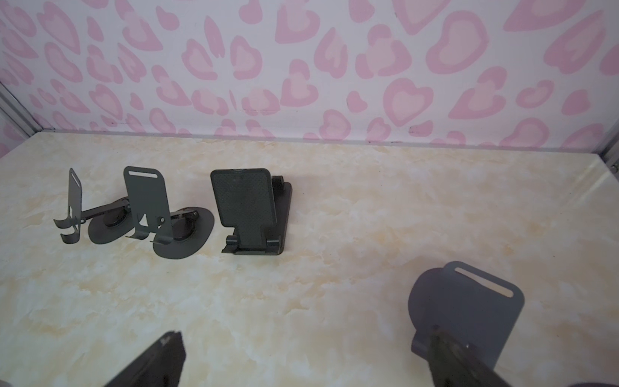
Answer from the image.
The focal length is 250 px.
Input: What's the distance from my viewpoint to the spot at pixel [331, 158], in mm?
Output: 422
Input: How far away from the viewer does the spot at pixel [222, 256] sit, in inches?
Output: 12.6
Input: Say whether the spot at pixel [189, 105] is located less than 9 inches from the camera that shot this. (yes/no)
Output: No.
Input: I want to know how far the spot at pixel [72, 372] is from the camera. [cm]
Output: 24.9
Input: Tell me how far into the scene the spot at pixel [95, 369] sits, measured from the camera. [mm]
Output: 248
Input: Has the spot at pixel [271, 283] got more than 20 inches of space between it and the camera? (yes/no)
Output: No.
